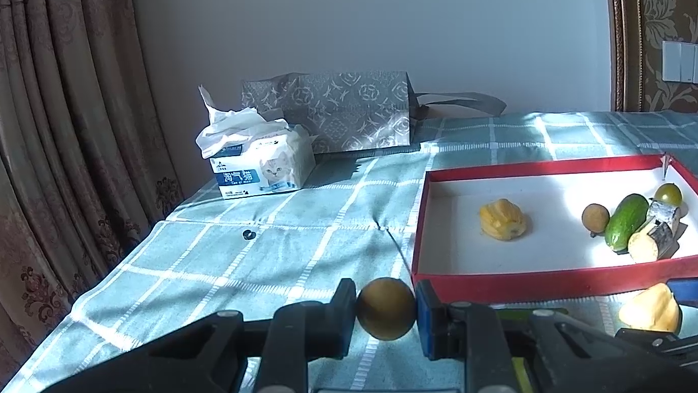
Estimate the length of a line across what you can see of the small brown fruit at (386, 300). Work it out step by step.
Real span ≈ 2.3 cm
Endpoints: (386, 277), (386, 341)
Span in the image = 341 - 277 = 64 px
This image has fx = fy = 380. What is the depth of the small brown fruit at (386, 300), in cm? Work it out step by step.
Depth = focal length × real span / span in the image = 380 × 2.3 / 64 = 13.7 cm
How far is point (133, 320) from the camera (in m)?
0.31
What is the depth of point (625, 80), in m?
0.65
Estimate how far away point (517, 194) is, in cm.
40.4
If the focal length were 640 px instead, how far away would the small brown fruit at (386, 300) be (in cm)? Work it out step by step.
Depth = focal length × real span / span in the image = 640 × 2.3 / 64 = 23.0 cm
